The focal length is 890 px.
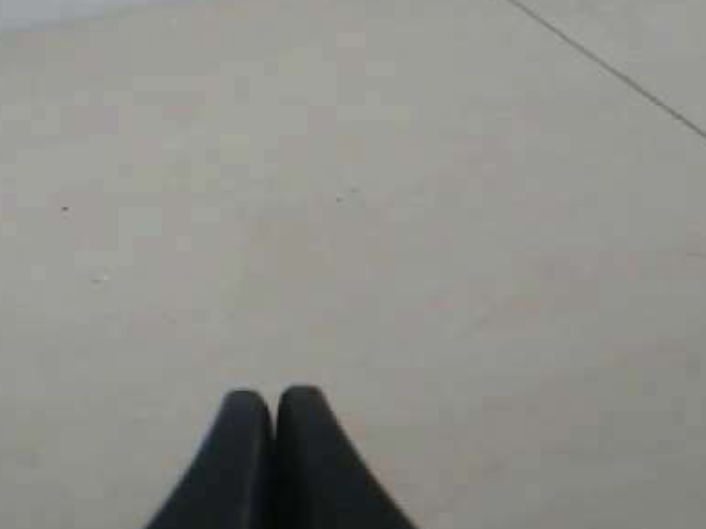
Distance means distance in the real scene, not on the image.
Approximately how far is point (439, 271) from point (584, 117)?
0.163 meters

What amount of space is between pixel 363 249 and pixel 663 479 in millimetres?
165

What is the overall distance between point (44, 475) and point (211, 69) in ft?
1.071

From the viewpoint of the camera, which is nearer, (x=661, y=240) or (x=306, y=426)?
(x=306, y=426)

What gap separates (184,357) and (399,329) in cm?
9.2

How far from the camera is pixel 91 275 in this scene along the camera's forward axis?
1.376 ft

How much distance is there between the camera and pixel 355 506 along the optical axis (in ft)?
0.290

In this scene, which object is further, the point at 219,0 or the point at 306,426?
the point at 219,0

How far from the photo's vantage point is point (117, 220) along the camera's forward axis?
0.454m

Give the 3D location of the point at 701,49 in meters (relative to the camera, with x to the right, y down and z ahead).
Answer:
(0.216, -0.135, 0.578)

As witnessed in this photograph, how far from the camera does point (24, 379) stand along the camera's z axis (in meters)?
0.368

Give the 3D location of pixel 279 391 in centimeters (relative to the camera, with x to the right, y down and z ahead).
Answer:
(-3.0, 5.1, 36.1)

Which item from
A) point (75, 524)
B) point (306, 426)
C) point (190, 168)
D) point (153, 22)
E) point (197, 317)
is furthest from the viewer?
point (153, 22)

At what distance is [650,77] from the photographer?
1.814 ft

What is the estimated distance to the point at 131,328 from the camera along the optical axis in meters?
0.391

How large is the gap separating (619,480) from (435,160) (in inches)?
8.38

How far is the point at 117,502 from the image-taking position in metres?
0.321

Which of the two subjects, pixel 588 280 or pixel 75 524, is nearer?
pixel 75 524

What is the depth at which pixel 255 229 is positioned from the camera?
444mm

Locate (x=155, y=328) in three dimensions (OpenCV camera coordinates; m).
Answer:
(-0.087, 0.028, 0.391)

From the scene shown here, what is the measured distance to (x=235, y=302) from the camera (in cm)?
40.3

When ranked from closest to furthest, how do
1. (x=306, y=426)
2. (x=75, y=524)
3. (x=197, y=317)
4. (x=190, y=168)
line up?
(x=306, y=426)
(x=75, y=524)
(x=197, y=317)
(x=190, y=168)

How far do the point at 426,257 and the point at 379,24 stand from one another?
0.262m
